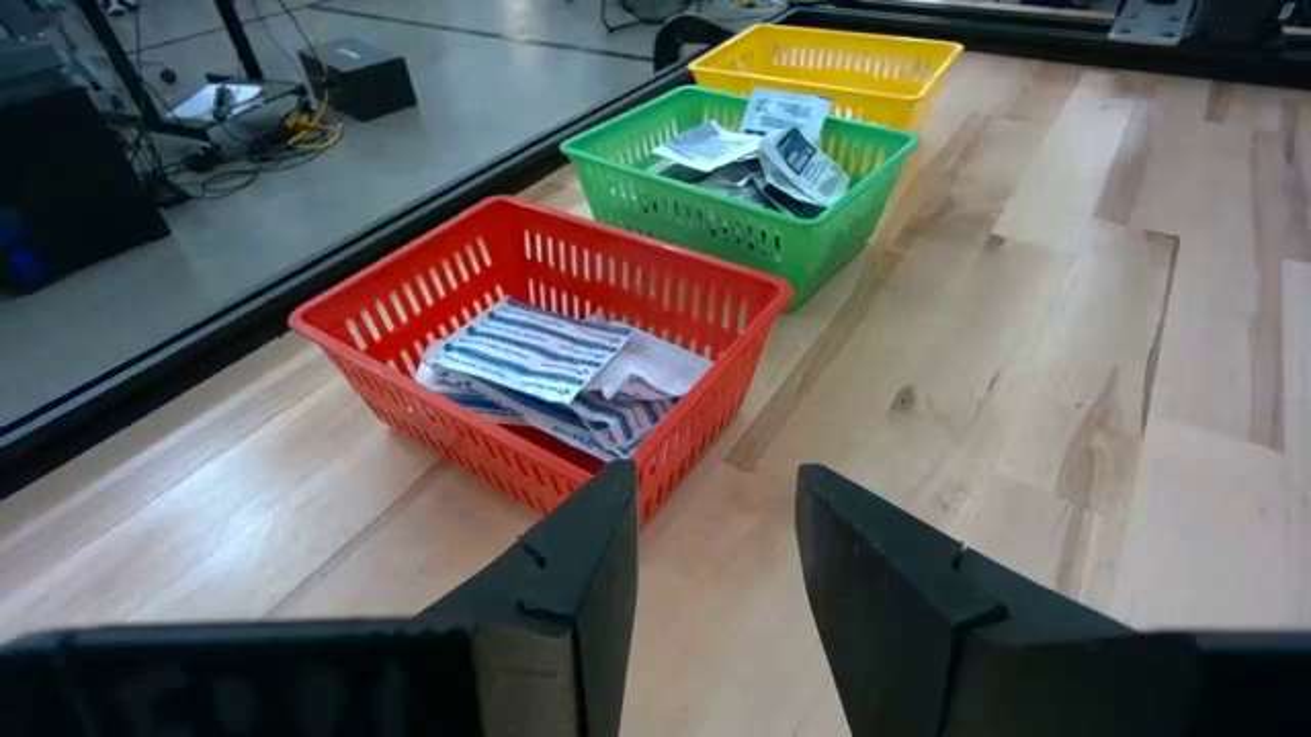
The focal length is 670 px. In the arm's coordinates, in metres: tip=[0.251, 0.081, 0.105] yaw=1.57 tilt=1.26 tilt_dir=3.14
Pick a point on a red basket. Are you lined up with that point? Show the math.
Red basket: pixel (529, 254)
Going straight down, the gripper lands: below the picture
Offset right in the picture ≈ -0.072 m
Offset up in the picture ≈ 0.202 m
Picture right, in the arm's axes = (cos(yaw), sin(yaw)) = (cos(1.57), sin(1.57)) = (0.001, 1.000)
Picture up, in the arm's axes = (-sin(yaw), cos(yaw)) = (-1.000, 0.001)
Move = offset right * picture right + offset up * picture up = -0.072 * (0.001, 1.000) + 0.202 * (-1.000, 0.001) = (-0.202, -0.072) m
Goal = tip + move = (0.251, 0.081) + (-0.202, -0.072) = (0.049, 0.009) m
Length of the move = sqrt((-0.202)^2 + (-0.072)^2) = 0.214 m
Lined up (within 0.02 m)? 0.214 >= 0.02, so no
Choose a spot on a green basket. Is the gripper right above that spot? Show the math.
Green basket: pixel (763, 238)
Going straight down, the gripper lands: below the picture
Offset right in the picture ≈ 0.035 m
Offset up in the picture ≈ 0.203 m
Picture right, in the arm's axes = (cos(yaw), sin(yaw)) = (cos(1.57), sin(1.57)) = (0.001, 1.000)
Picture up, in the arm's axes = (-sin(yaw), cos(yaw)) = (-1.000, 0.001)
Move = offset right * picture right + offset up * picture up = 0.035 * (0.001, 1.000) + 0.203 * (-1.000, 0.001) = (-0.203, 0.035) m
Goal = tip + move = (0.251, 0.081) + (-0.203, 0.035) = (0.048, 0.116) m
Length of the move = sqrt((-0.203)^2 + 0.035^2) = 0.206 m
Lined up (within 0.02 m)? 0.206 >= 0.02, so no
